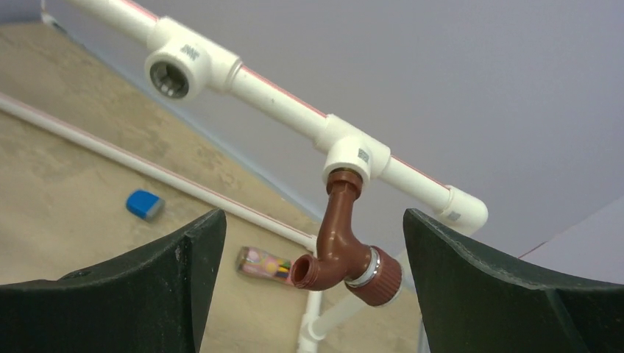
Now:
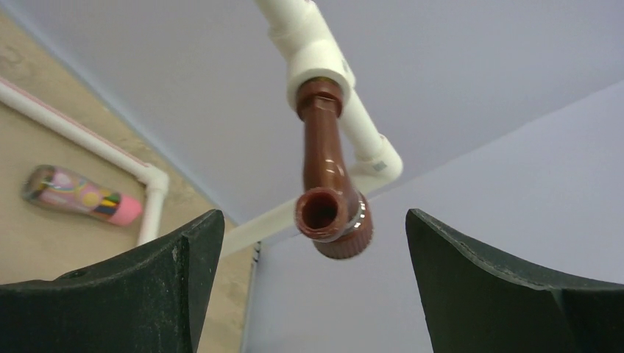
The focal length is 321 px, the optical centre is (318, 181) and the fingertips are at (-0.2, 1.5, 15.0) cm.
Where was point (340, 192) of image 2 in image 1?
[330, 253]
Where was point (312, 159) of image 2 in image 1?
[322, 233]
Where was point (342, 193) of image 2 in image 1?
[331, 254]
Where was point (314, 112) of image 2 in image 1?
[331, 196]
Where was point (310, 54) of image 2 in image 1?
[332, 153]
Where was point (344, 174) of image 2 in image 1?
[343, 239]
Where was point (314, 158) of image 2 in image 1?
[324, 231]
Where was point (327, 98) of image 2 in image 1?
[343, 183]
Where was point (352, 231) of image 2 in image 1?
[370, 280]
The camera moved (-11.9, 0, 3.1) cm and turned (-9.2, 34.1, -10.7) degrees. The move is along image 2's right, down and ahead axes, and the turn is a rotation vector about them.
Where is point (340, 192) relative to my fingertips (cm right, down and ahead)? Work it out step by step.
Same point in image 1: (330, 253)
Lens distortion: small
Without the rotation = (330, 253) rotated by (9.2, -34.1, 10.7) degrees = (109, 188)
Parallax in x = 109 − 340 = -231 px
Pixels from centre = 109 − 318 = -209 px
Depth = (focal length × move right − pixels from centre × move ahead) / parallax = (321 × (-11.9) − (-209) × 3.1) / (-231) = (-3819.9 − (-647.9)) / (-231) = -3172 / (-231) = 13.7 cm
Right of the camera = (x − centre x) × depth / focal length = (340 − 318) × 13.7 / 321 = 0.9 cm
Down from the camera = (y − centre y) × depth / focal length = (192 − 181) × 13.7 / 321 = 0.5 cm
From the fingertips = (right, down, depth) − fingertips = (0.9, 0.5, 13.7) − (-0.2, 1.5, 15.0) = (1.1, -1.0, -1.3) cm
Between the fingers? maybe
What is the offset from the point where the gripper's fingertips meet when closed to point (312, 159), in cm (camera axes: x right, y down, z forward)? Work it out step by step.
Same point in image 1: (322, 233)
Lens distortion: small
Without the rotation = (322, 233) rotated by (9.2, -34.1, 10.7) degrees = (102, 164)
Parallax in x = 102 − 312 = -210 px
Pixels from centre = 102 − 318 = -216 px
Depth = (focal length × move right − pixels from centre × move ahead) / parallax = (321 × (-11.9) − (-216) × 3.1) / (-210) = (-3819.9 − (-669.6)) / (-210) = -3150.3 / (-210) = 15.0 cm
Right of the camera = (x − centre x) × depth / focal length = (312 − 318) × 15.0 / 321 = -0.3 cm
Down from the camera = (y − centre y) × depth / focal length = (159 − 181) × 15.0 / 321 = -1.0 cm
From the fingertips = (right, down, depth) − fingertips = (-0.3, -1.0, 15.0) − (-0.2, 1.5, 15.0) = (-0.1, -2.5, 0.0) cm
Between the fingers? no
